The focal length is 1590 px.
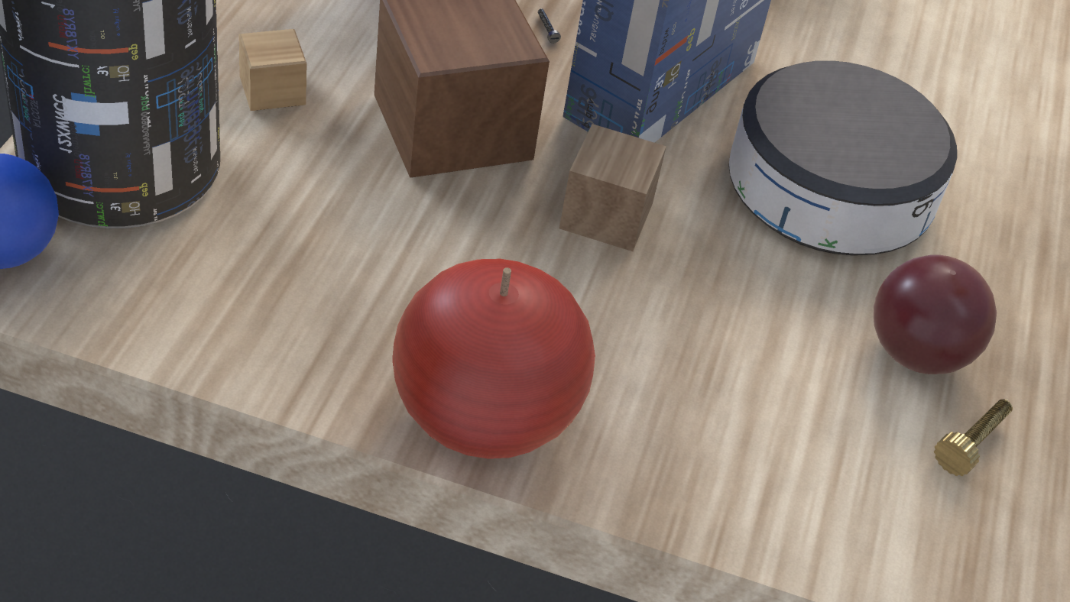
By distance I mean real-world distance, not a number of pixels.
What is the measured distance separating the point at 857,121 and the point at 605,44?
0.10 meters

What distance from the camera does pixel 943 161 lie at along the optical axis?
60.7cm

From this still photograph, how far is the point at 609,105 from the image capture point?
2.072 feet

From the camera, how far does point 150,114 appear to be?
0.54 m

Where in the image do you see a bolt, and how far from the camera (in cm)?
[552, 33], 68.3 cm

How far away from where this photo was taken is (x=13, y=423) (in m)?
1.46

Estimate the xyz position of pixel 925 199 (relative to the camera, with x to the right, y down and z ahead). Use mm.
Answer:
(148, -38, 601)

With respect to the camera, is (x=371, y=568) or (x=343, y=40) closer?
(x=343, y=40)

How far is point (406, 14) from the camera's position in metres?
0.60

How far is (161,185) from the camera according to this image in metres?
0.57

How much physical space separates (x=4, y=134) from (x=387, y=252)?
1261 mm

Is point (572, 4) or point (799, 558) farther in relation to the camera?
point (572, 4)

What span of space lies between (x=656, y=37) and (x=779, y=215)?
83 millimetres

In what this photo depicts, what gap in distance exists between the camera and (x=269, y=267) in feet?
1.88

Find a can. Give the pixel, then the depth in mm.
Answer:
[841, 157], 601 mm

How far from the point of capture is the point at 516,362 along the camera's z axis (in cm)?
48.5

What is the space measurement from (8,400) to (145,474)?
0.511 ft

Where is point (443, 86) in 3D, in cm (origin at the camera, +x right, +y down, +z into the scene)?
(-3.4, -7.9, 58.7)

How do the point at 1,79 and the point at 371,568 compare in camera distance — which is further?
the point at 1,79
